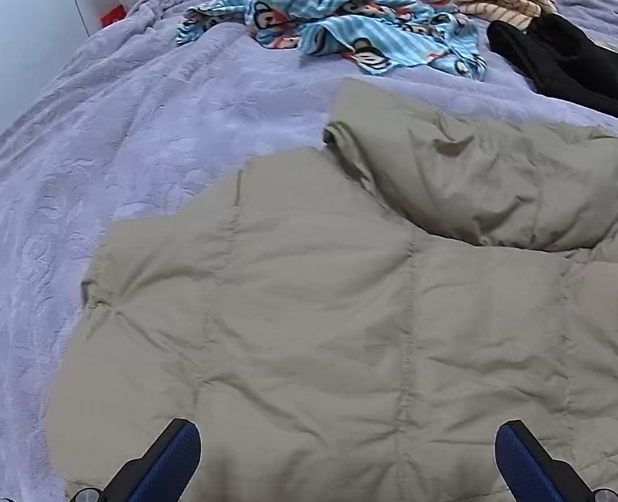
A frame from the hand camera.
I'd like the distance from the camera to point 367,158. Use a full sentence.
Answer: The estimated depth of point 367,158 from the camera is 21.8 centimeters.
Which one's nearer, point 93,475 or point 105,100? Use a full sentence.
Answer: Out of point 93,475 and point 105,100, closest to the camera is point 93,475.
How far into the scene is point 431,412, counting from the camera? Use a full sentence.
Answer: The scene depth at point 431,412 is 13.7 centimeters.
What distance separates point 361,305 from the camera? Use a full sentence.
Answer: In this image, the depth of point 361,305 is roughly 16.6 centimeters.
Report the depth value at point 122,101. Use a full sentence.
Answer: Point 122,101 appears at a camera distance of 38.5 centimeters.
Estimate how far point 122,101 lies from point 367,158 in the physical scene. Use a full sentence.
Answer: The estimated distance from point 122,101 to point 367,158 is 35.1 centimeters.
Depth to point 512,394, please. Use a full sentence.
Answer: From the lens, point 512,394 is about 14.1 centimeters away.
